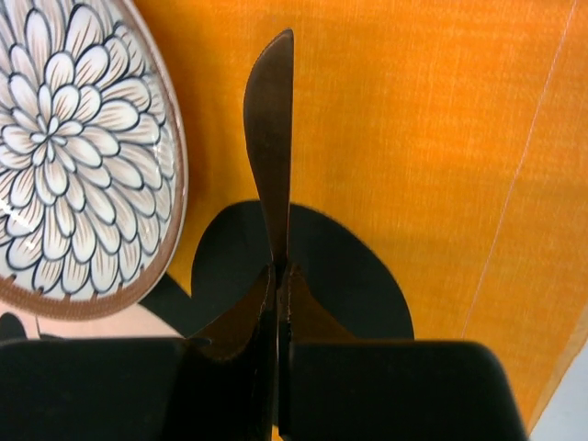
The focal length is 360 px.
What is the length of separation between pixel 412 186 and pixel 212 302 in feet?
0.441

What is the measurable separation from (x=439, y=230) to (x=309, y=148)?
0.237ft

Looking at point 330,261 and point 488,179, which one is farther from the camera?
point 330,261

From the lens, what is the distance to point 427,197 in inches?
6.52

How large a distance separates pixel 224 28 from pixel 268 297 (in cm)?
12.5

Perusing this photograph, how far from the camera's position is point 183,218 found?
0.166m

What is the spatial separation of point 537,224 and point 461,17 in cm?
9.2

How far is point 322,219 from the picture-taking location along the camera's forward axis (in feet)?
0.595

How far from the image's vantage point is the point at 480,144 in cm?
15.2

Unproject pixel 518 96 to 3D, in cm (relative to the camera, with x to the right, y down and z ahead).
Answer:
(8.8, -5.0, 14.2)

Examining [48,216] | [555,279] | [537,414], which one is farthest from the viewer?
[48,216]

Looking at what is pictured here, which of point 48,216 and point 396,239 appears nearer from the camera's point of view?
point 396,239

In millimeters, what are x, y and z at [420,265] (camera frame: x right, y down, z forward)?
(61, 21, 178)

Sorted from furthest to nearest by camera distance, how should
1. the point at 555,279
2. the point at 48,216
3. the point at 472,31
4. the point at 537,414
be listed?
the point at 48,216 → the point at 537,414 → the point at 555,279 → the point at 472,31

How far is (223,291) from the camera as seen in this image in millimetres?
215

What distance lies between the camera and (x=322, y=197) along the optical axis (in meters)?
0.177

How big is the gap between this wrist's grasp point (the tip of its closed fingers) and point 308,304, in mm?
52

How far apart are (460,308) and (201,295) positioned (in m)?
0.145

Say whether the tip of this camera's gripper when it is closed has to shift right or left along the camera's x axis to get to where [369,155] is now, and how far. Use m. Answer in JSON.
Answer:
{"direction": "right", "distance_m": 0.039}

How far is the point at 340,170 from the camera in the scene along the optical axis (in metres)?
0.171

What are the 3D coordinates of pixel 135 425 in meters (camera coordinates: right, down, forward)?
(-0.013, 0.017, 0.029)

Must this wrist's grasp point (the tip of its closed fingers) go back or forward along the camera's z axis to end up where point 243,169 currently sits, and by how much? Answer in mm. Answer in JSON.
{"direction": "forward", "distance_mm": 33}

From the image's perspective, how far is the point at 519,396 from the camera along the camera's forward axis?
190 mm

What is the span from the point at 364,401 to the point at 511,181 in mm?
154

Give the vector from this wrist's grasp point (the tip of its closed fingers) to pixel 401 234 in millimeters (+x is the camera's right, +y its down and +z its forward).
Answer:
(56, -14, 25)

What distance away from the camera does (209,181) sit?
0.189 m

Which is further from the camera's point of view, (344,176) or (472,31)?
(344,176)
